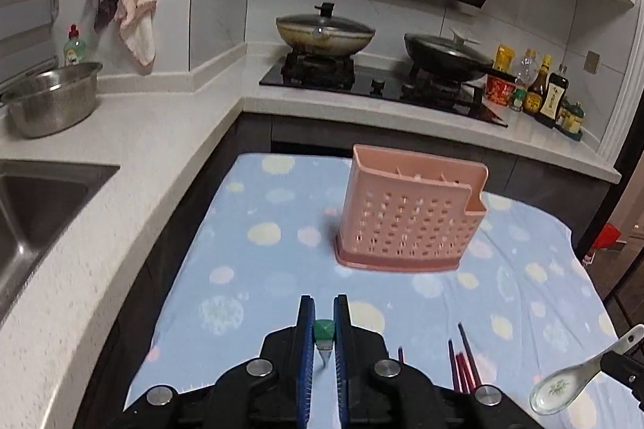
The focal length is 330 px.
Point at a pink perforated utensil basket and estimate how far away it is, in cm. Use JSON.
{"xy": [412, 208], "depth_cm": 36.9}
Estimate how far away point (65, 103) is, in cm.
50.2
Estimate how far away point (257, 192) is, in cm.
52.6
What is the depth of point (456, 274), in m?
0.439
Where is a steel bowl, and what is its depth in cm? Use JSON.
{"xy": [70, 96], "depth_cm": 50.4}
